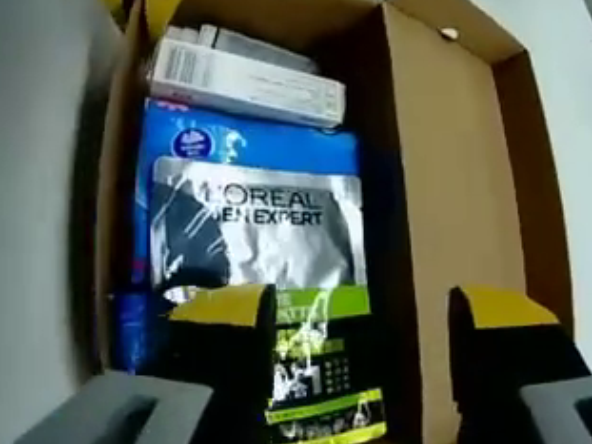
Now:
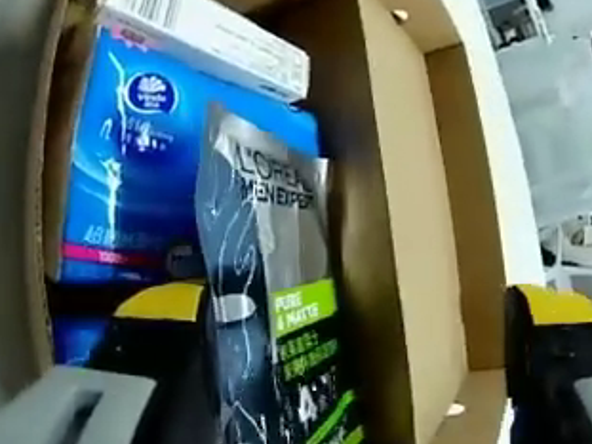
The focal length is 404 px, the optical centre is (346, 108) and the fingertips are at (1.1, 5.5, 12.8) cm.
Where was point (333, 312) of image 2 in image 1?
[360, 314]
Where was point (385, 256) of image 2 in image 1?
[408, 261]
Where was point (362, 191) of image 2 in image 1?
[398, 202]
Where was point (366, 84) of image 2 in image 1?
[393, 106]
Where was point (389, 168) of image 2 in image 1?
[415, 180]
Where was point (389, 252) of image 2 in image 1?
[408, 258]
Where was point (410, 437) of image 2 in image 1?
[419, 435]
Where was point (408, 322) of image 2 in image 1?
[421, 324]
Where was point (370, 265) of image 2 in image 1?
[397, 270]
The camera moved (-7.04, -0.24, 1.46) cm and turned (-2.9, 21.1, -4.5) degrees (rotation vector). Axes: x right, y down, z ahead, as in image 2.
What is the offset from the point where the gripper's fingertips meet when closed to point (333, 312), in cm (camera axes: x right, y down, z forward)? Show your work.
Same point in image 1: (360, 314)
Lens distortion: significant, but it mostly cancels in the depth
With the camera's turn undone = (360, 314) rotated by (2.9, -21.1, 4.5) degrees = (191, 295)
Parallax in x = 191 - 333 = -142 px
Pixels from centre = 191 - 346 = -155 px
Depth = (focal length * move right - pixels from centre * move ahead) / parallax = (404 * (-7.04) - (-155) * 1.46) / (-142) = (-2844.16 - (-226.3)) / (-142) = -2617.86 / (-142) = 18.4 cm
Right of the camera ~ -0.6 cm
Down from the camera ~ 10.2 cm
From the fingertips = (right, down, depth) - fingertips = (-0.6, 10.2, 18.4) - (1.1, 5.5, 12.8) = (-1.7, 4.7, 5.6) cm
Between the fingers? no
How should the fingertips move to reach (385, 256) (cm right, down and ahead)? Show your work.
Same point in image 1: (408, 261)
Lens distortion: small
With the camera's turn undone = (408, 261) rotated by (2.9, -21.1, 4.5) degrees = (246, 239)
Parallax in x = 246 - 385 = -139 px
Pixels from centre = 246 - 346 = -100 px
Depth = (focal length * move right - pixels from centre * move ahead) / parallax = (404 * (-7.04) - (-100) * 1.46) / (-139) = (-2844.16 - (-146)) / (-139) = -2698.16 / (-139) = 19.4 cm
Right of the camera ~ 2.0 cm
Down from the camera ~ 7.5 cm
From the fingertips = (right, down, depth) - fingertips = (2.0, 7.5, 19.4) - (1.1, 5.5, 12.8) = (0.9, 2.0, 6.6) cm
Between the fingers? no
